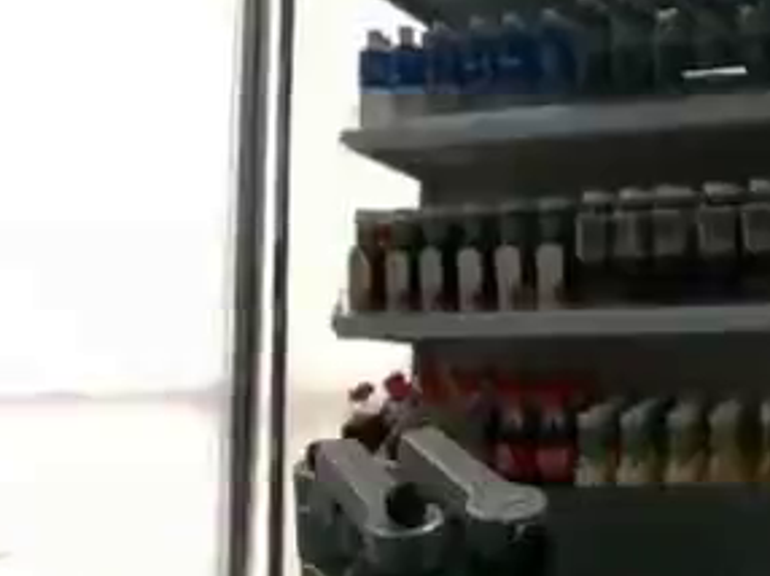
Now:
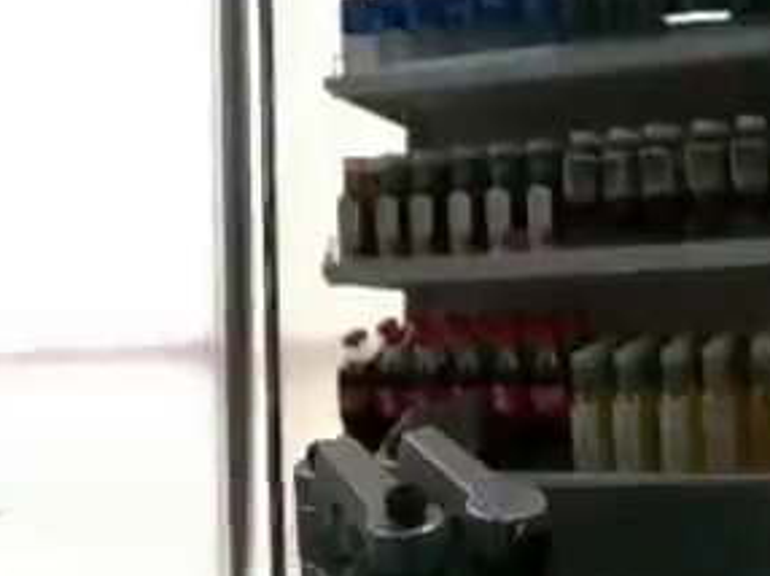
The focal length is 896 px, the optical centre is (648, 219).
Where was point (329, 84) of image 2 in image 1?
[346, 137]
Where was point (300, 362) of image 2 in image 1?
[305, 410]
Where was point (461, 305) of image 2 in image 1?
[469, 362]
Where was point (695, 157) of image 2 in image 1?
[707, 219]
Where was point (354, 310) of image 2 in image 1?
[361, 364]
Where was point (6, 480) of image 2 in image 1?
[9, 519]
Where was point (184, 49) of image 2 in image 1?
[205, 97]
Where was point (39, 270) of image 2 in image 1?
[51, 311]
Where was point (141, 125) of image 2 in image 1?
[159, 170]
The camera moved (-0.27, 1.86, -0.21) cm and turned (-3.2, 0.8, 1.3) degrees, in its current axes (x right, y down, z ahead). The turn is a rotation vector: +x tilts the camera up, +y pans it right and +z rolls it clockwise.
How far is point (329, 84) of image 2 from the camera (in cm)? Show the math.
Match in image 1: (346, 137)
Lens distortion: small
Without the rotation = (346, 137) rotated by (3.2, -0.8, -1.3) degrees = (328, 93)
Disparity in y = 93 - 84 = 9 px, too small to triangulate
Depth by eye: about 166.7 cm
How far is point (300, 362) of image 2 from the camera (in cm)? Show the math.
Match in image 1: (305, 410)
Lens distortion: small
Without the rotation = (305, 410) rotated by (3.2, -0.8, -1.3) degrees = (298, 367)
Disparity in y = 367 - 362 = 5 px, too small to triangulate
Depth by eye: about 226.4 cm
